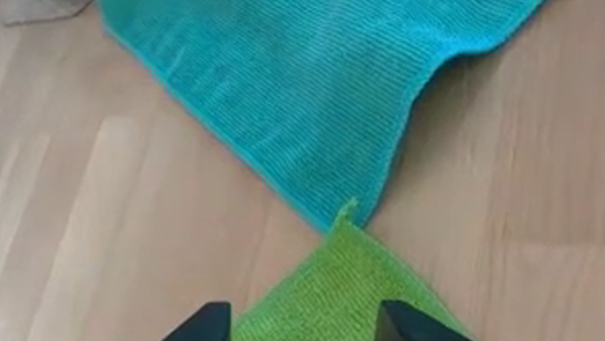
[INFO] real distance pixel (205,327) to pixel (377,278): 0.16 metres
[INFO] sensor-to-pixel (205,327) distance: 0.09 metres
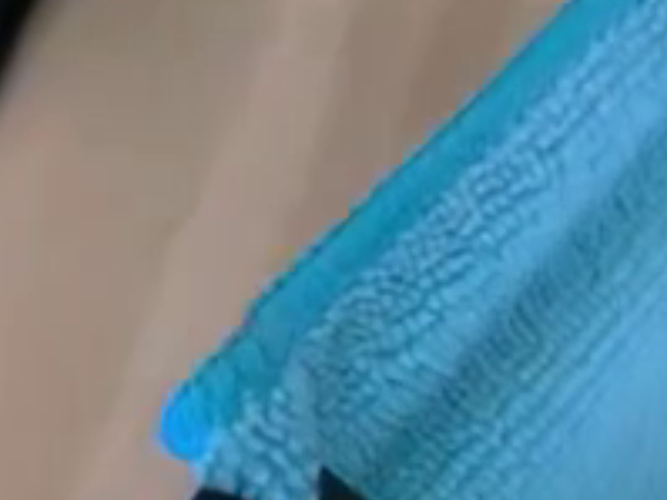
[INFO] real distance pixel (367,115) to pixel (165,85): 0.04 metres
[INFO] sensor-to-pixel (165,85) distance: 0.23 metres
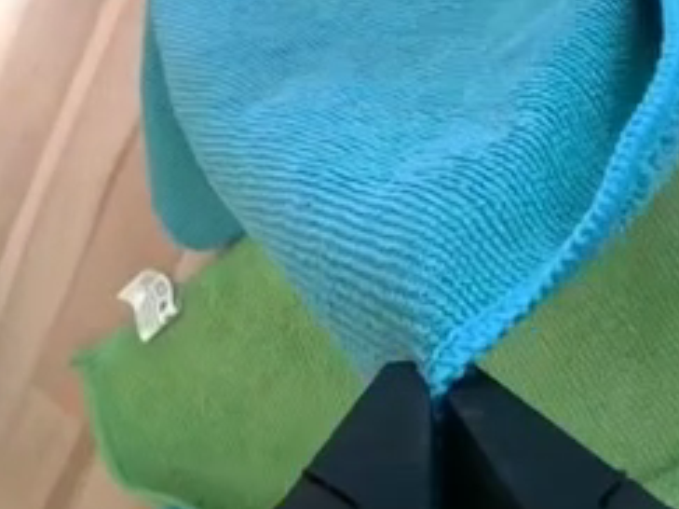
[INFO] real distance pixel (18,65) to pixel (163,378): 0.17 metres
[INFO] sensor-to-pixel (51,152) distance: 0.39 metres
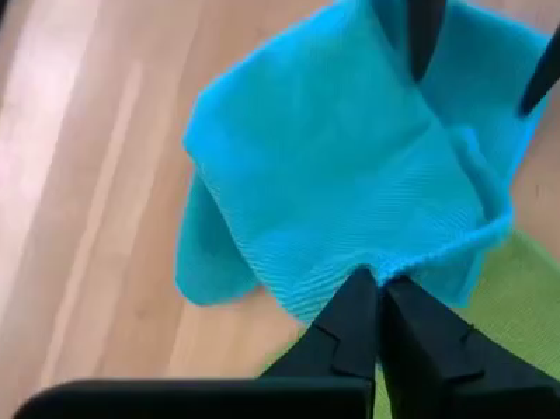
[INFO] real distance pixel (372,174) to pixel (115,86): 0.21 metres
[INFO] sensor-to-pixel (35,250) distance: 0.33 metres
